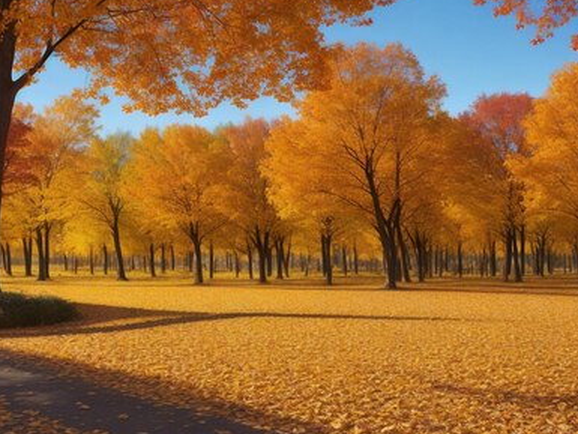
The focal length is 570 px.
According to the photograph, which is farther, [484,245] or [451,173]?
[484,245]

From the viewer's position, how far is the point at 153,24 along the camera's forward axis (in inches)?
520

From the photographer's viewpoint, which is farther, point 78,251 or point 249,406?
point 78,251

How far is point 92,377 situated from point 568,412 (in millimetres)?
5584

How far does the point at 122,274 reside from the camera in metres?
40.9

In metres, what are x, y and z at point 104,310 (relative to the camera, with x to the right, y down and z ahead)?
(-5.19, 2.62, 16.05)

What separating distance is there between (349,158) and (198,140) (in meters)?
11.4

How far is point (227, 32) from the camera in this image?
40.4 ft

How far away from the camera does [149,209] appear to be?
33112mm

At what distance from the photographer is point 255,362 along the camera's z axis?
8.42 meters

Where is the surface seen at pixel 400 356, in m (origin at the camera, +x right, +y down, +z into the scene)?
(1.72, 2.17, 8.87)

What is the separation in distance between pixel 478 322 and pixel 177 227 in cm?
2466

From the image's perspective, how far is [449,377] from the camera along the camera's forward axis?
288 inches

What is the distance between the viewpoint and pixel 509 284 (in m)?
32.8

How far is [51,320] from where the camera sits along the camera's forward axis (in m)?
13.0

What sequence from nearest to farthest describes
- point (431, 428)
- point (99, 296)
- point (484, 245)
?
point (431, 428) → point (99, 296) → point (484, 245)

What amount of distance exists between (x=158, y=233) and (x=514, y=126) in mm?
24747

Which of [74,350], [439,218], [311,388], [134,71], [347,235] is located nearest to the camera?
[311,388]

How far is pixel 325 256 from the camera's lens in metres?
38.0

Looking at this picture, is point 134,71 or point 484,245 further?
point 484,245

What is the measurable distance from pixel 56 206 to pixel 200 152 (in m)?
10.6

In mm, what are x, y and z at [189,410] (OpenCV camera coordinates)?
(-1010, 1974, 5823)

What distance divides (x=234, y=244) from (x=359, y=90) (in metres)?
22.0
